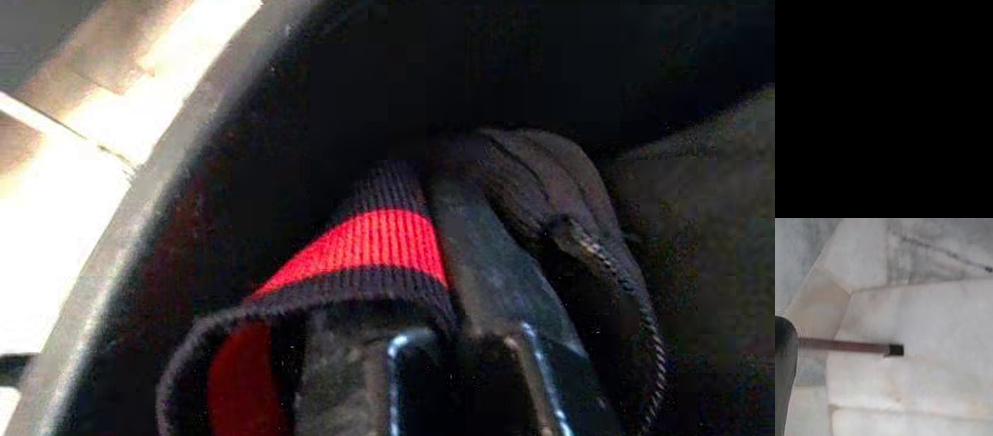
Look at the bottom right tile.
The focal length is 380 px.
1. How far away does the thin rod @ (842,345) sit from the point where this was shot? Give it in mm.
About 635 millimeters.
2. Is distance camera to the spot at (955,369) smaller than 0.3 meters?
Nope.
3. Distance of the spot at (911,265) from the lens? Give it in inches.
About 29.5 inches.
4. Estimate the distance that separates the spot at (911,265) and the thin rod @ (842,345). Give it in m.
The distance is about 0.228 meters.
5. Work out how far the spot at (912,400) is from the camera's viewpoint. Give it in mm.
Estimated at 704 millimeters.
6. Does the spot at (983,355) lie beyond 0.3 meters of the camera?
Yep.
